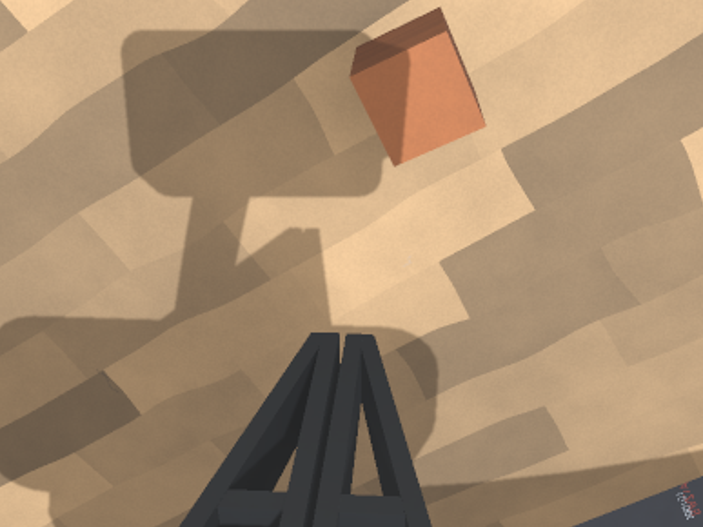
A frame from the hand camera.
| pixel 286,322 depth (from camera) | 23.5 centimetres |
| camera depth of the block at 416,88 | 16.5 centimetres |
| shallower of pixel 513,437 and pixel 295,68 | pixel 295,68 |
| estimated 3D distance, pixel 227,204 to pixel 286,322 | 4.4 centimetres |
